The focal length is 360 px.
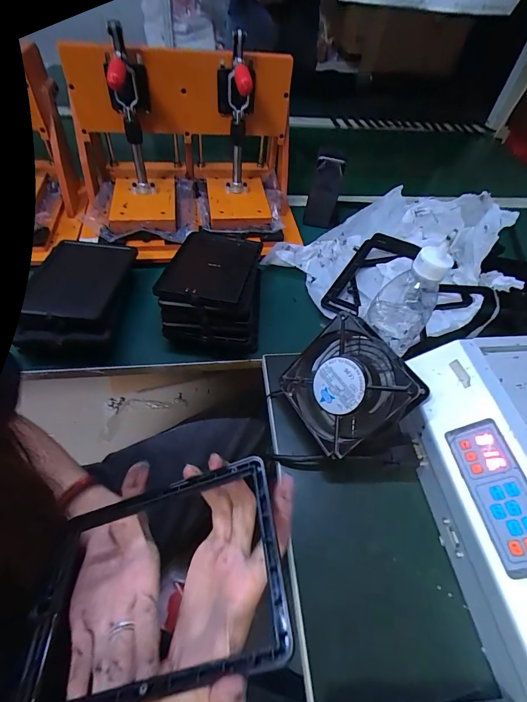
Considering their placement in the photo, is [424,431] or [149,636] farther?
[424,431]

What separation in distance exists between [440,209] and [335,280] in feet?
0.629

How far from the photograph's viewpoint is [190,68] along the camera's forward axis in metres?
0.505

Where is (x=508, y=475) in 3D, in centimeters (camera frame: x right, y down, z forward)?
(20.0, 10.1, 29.1)

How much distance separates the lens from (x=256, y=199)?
2.081 feet

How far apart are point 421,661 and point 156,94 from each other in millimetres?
760

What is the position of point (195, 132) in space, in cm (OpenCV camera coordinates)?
(-11.3, -36.4, 59.3)

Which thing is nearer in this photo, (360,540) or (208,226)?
(360,540)

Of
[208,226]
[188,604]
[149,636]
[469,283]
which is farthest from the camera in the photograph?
[208,226]

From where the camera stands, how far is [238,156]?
0.581 metres

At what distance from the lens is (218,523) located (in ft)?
0.905

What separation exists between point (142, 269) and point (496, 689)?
63.4cm

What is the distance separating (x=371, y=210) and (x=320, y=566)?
0.616 m

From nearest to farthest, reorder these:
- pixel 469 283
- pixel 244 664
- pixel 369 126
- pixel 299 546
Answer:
pixel 244 664
pixel 299 546
pixel 469 283
pixel 369 126

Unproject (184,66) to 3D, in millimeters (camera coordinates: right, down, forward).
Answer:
(-111, -401, 501)

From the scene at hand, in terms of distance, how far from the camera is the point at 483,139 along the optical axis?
1.130m

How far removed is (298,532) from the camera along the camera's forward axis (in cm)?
35.1

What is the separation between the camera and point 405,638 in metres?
0.305

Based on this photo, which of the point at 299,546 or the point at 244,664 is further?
the point at 299,546

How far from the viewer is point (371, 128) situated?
1.088 metres

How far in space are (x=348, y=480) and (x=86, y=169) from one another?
641mm

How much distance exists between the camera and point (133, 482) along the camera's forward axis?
265 mm

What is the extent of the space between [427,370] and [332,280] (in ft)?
0.873
